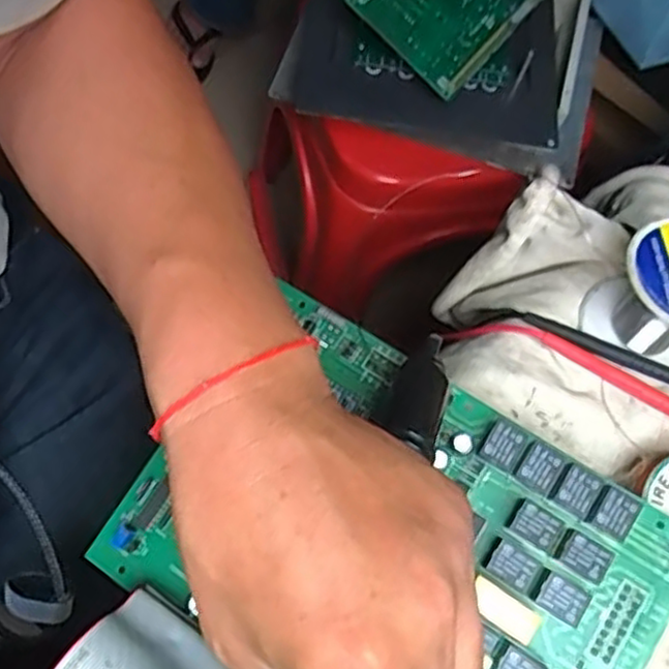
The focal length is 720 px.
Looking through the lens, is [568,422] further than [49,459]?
No

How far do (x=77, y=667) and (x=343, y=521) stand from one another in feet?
0.445

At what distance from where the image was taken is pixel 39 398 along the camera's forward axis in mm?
453

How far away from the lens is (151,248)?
24.9 cm

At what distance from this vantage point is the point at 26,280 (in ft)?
1.512

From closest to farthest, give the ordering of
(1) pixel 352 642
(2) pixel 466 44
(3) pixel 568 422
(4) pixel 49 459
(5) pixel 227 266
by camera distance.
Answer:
(1) pixel 352 642, (5) pixel 227 266, (3) pixel 568 422, (4) pixel 49 459, (2) pixel 466 44

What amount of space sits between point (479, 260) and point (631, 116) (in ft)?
1.498

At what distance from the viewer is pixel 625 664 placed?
30.8 cm

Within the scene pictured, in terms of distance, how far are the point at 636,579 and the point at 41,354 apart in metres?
0.359

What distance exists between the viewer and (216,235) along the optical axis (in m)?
0.260

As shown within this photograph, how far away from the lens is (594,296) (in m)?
0.405

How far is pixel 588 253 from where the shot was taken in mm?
411

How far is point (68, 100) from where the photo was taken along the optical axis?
10.94 inches

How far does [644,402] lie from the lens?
0.380 meters

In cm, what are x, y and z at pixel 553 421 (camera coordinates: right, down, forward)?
(11.3, 4.5, 37.7)

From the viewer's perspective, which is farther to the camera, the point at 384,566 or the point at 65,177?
the point at 65,177

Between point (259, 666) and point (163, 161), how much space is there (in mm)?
176

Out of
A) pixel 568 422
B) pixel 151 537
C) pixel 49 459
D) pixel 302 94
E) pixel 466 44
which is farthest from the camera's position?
pixel 302 94

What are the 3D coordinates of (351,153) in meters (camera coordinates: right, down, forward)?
(0.016, -0.172, 0.678)

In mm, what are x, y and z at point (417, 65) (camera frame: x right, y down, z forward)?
(67, -219, 577)

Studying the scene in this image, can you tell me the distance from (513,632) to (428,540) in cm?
11.2

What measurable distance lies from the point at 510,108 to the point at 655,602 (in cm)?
45.1

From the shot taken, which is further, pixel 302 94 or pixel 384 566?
pixel 302 94
